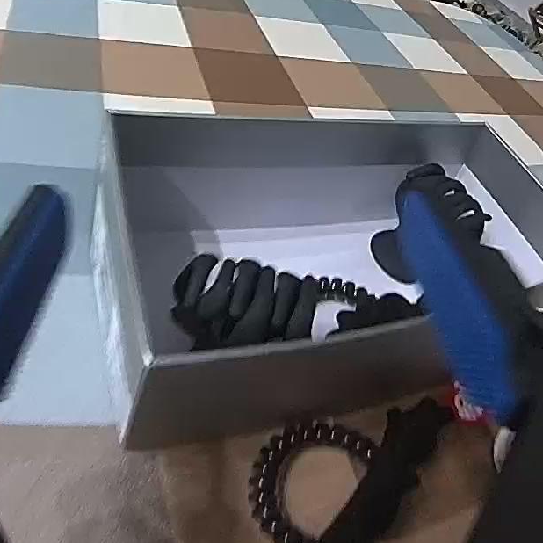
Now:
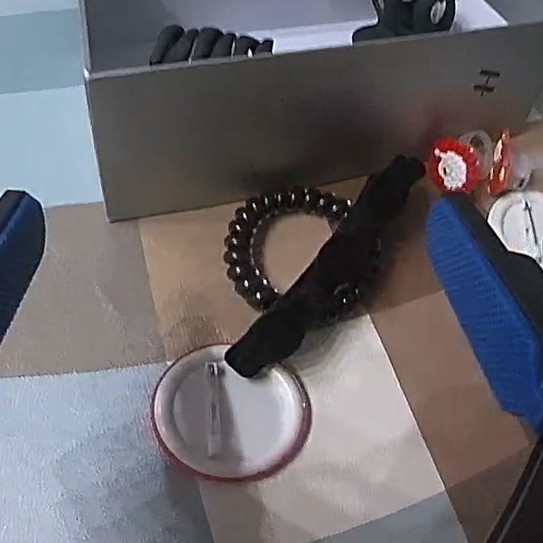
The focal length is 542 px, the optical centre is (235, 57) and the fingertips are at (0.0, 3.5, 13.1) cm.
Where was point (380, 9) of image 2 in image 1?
[403, 213]
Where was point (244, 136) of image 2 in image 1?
[281, 385]
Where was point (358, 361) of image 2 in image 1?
out of view
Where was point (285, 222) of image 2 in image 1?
[309, 455]
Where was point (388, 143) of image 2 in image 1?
[412, 378]
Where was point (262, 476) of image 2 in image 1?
out of view
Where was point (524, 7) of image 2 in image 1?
out of view
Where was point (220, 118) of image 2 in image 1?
[260, 386]
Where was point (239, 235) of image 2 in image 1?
[265, 477]
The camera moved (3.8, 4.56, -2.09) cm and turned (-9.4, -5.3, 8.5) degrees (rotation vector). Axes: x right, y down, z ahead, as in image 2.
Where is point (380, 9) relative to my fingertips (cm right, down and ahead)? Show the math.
In image 1: (403, 213)
Lens distortion: too large to triangulate
Estimated depth: about 26.0 cm
Right of the camera: about 7.2 cm
Down from the camera: about -2.4 cm
From the fingertips = (right, down, depth) - fingertips = (7.2, -2.4, 26.0) - (0.0, 3.5, 13.1) = (7.2, -5.9, 12.9) cm
Would the fingertips close on that exact spot? no
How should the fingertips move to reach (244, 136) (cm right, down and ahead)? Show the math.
In image 1: (281, 385)
Lens distortion: too large to triangulate
Estimated depth: about 17.0 cm
Right of the camera = (x - centre x) * depth / focal length = (244 - 235) * 17.0 / 542 = 0.3 cm
Down from the camera = (y - centre y) * depth / focal length = (136 - 57) * 17.0 / 542 = 2.5 cm
From the fingertips = (right, down, depth) - fingertips = (0.3, 2.5, 17.0) - (0.0, 3.5, 13.1) = (0.3, -1.0, 3.9) cm
Would the fingertips close on that exact spot? no
